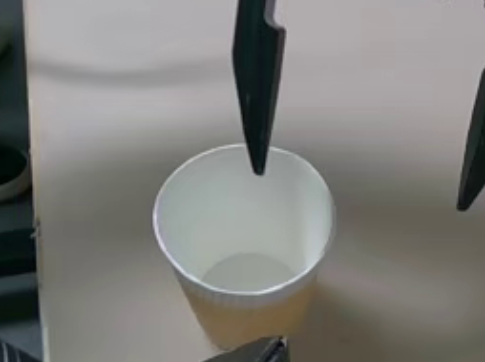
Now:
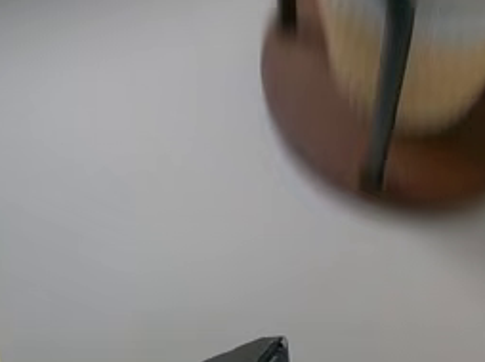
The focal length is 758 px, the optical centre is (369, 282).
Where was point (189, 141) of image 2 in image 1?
out of view
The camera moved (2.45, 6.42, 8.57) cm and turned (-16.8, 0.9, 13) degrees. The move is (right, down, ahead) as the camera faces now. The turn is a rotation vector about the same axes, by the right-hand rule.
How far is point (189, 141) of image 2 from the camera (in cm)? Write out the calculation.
In image 1: out of view, so can't triangulate
Estimated depth ≈ 26.4 cm
